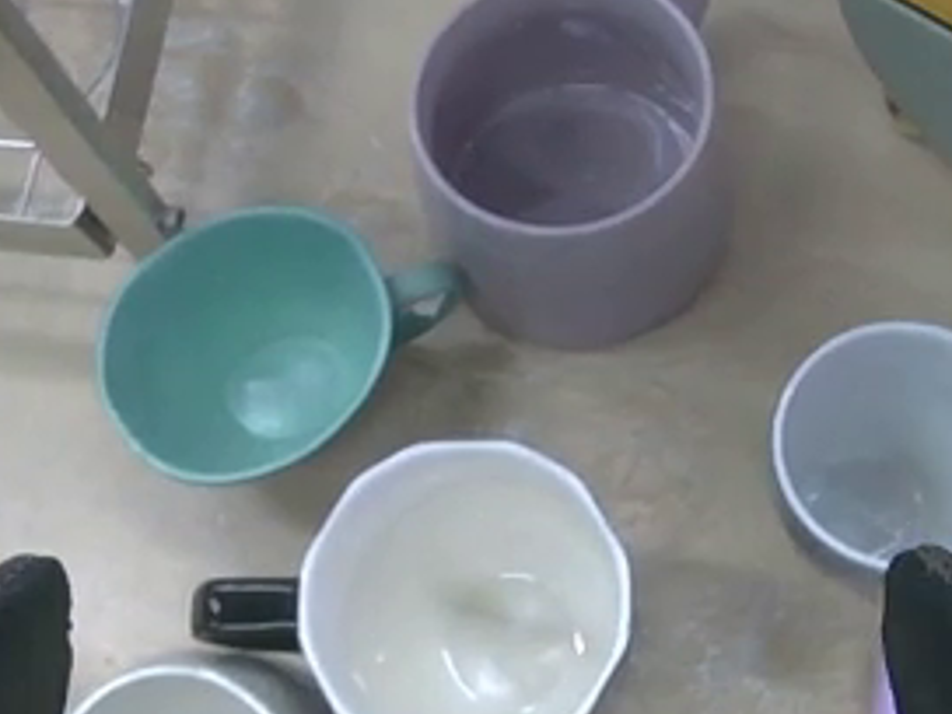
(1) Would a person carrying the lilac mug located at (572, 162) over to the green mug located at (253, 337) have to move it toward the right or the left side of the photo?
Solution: left
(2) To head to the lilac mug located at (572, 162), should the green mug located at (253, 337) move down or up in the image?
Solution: up
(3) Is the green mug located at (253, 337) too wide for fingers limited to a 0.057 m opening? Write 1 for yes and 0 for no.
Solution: 1
